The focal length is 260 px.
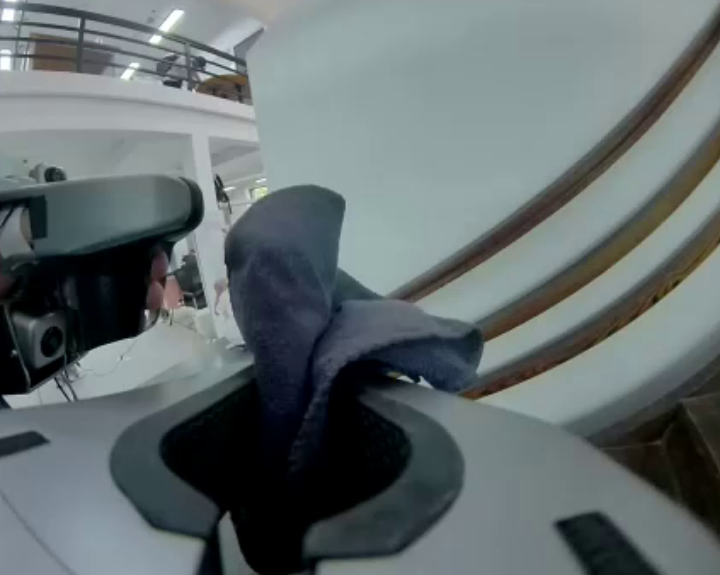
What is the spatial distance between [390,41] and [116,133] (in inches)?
94.37

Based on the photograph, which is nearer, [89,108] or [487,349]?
[487,349]

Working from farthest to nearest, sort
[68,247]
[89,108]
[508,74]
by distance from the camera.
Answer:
1. [89,108]
2. [508,74]
3. [68,247]

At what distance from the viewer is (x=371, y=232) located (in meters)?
0.791

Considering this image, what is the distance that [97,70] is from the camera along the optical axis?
1098 millimetres

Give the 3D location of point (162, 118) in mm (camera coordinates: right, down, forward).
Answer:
(-1780, -1545, 1588)

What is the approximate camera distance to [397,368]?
10.0cm

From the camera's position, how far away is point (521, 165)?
59.1 centimetres

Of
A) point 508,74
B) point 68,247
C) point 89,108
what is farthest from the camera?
point 89,108

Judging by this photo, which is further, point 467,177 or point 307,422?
point 467,177

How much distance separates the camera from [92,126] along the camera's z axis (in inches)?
41.39

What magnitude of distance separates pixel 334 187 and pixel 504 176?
494mm

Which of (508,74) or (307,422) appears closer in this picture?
(307,422)

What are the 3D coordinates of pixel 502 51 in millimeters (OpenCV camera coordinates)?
(419, -586, 490)

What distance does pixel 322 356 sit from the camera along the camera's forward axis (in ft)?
0.308

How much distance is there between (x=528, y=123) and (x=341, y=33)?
0.615 metres

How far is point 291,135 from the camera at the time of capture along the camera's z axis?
754 mm

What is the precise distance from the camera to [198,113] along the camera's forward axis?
1.911 m

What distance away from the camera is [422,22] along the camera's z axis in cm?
50.9

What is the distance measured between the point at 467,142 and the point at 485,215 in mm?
200

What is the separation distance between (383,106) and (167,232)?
75.1 centimetres

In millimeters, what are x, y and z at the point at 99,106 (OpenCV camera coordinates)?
(-2005, -1388, 1038)

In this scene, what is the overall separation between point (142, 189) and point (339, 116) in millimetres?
775
